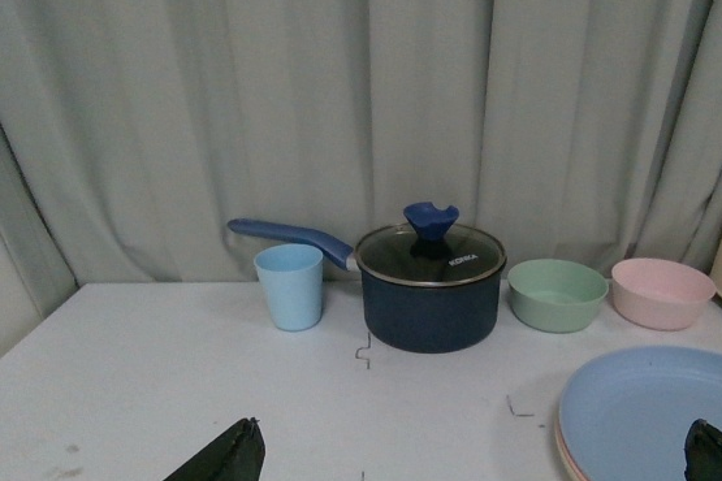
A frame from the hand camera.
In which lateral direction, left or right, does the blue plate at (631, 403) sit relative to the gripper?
Confirmed: right.
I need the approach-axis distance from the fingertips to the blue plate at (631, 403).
Close to 301 millimetres.
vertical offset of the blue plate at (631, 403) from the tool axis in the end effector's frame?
It's 246 millimetres down in the gripper's frame.
